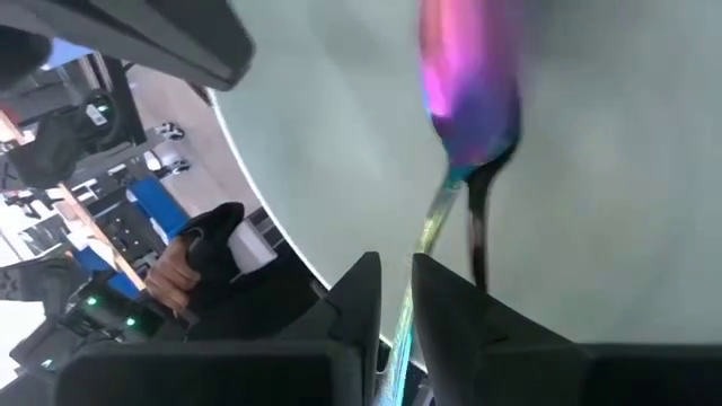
Input: Could you work out how far sideways the hand needs to shift to line up with the iridescent spoon? (in inches)
Output: right by 0.6in
Input: From the wrist camera's point of view, how high or low is the iridescent spoon relative to the gripper's aim?
(a) up by 2.5in
(b) down by 2.5in
Output: a
